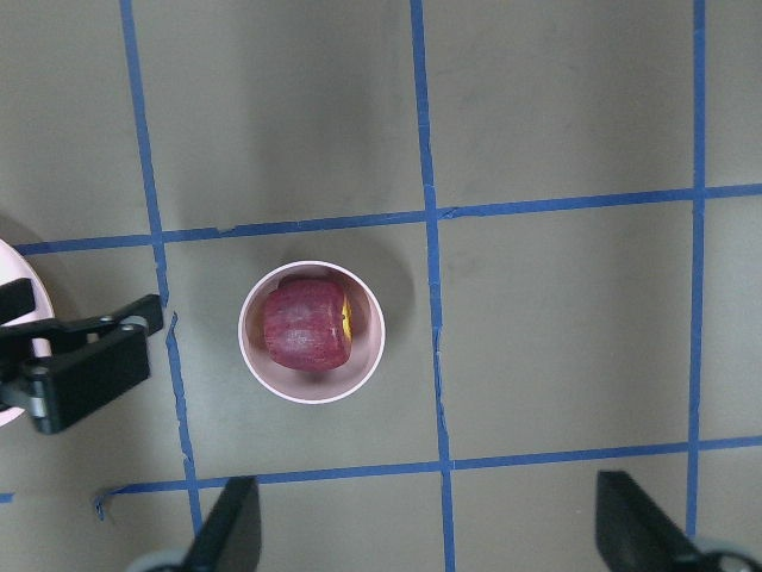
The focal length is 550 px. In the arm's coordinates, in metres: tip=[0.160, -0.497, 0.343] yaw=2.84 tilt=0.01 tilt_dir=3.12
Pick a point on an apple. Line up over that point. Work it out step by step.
Apple: pixel (307, 330)
Where the gripper would land: (398, 312)
Error right in the image ≈ -0.072 m
Error up in the image ≈ -0.003 m
Image right, in the arm's axes = (cos(yaw), sin(yaw)) = (cos(2.84), sin(2.84)) = (-0.955, 0.297)
Image up, in the arm's axes = (-sin(yaw), cos(yaw)) = (-0.297, -0.955)
Move = error right × image right + error up × image up = -0.072 × (-0.955, 0.297) + (-0.003) × (-0.297, -0.955) = (0.070, -0.019) m
New position = tip + move = (0.160, -0.497) + (0.070, -0.019) = (0.230, -0.516) m
Distance to move = √(0.070² + (-0.019)²) = 0.073 m
Already lined up (within 0.02 m)? 0.073 ≥ 0.02, so no
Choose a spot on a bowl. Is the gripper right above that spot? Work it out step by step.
Bowl: pixel (313, 387)
Where the gripper would land: (398, 312)
Error right in the image ≈ -0.074 m
Error up in the image ≈ -0.059 m
Image right, in the arm's axes = (cos(yaw), sin(yaw)) = (cos(2.84), sin(2.84)) = (-0.955, 0.297)
Image up, in the arm's axes = (-sin(yaw), cos(yaw)) = (-0.297, -0.955)
Move = error right × image right + error up × image up = -0.074 × (-0.955, 0.297) + (-0.059) × (-0.297, -0.955) = (0.088, 0.034) m
New position = tip + move = (0.160, -0.497) + (0.088, 0.034) = (0.248, -0.463) m
Distance to move = √(0.088² + 0.034²) = 0.094 m
Lined up (within 0.02 m)? 0.094 ≥ 0.02, so no
